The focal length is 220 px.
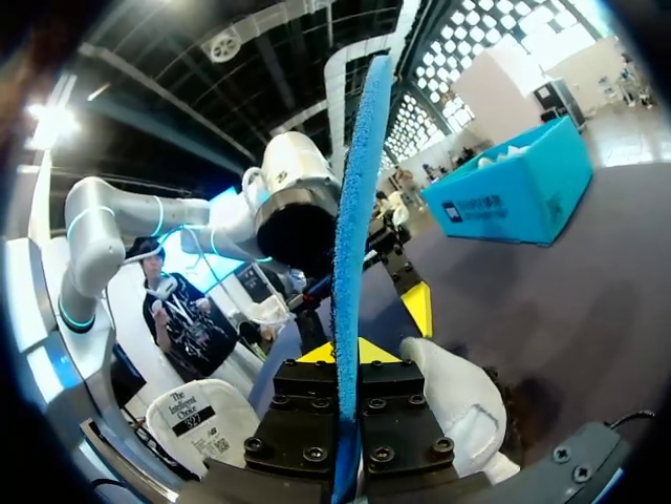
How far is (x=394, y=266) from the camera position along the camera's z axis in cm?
17.9

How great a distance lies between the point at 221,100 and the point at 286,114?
2168 millimetres

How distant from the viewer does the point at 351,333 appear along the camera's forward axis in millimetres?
68

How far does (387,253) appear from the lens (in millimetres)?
188

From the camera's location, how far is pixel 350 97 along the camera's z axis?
5.702 meters

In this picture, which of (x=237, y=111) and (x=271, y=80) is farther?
(x=237, y=111)

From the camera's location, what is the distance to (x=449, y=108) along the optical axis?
17.447 feet

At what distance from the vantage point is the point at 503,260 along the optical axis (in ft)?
0.962

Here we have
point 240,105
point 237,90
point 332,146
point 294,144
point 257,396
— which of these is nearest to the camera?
point 294,144

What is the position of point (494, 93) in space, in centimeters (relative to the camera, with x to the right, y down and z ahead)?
(342.2, -389.9, 329.2)

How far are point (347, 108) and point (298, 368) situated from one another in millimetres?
7842

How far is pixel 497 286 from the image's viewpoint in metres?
0.258

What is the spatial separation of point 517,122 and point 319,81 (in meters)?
5.157

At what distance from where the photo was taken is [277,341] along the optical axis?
2.280 feet

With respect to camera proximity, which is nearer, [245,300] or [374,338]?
[374,338]

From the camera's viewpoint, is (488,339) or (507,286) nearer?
(488,339)

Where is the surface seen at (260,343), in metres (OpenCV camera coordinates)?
(-1.547, 1.475, 3.385)

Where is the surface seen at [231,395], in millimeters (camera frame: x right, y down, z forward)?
(-80, 92, 111)

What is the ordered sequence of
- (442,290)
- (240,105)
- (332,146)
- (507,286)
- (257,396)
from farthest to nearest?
(332,146), (240,105), (257,396), (442,290), (507,286)

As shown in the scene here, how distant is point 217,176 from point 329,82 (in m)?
4.186

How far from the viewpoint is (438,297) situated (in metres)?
0.346

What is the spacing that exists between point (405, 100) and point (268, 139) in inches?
193.11

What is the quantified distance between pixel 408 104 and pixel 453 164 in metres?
2.714
